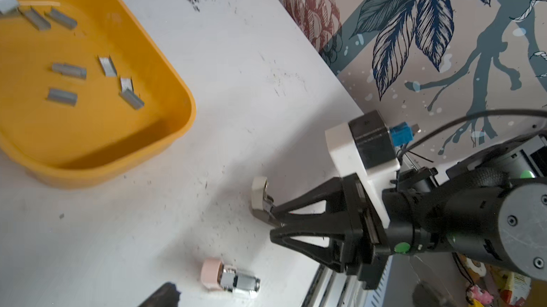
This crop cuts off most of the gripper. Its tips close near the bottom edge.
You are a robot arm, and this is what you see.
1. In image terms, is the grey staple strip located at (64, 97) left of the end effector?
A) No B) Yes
B) Yes
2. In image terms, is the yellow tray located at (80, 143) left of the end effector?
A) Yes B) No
A) Yes
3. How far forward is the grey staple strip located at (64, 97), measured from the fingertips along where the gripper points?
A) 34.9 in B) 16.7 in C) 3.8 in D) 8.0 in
D) 8.0 in
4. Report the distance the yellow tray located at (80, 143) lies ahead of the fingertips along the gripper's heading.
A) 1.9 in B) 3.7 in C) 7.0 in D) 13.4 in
C) 7.0 in
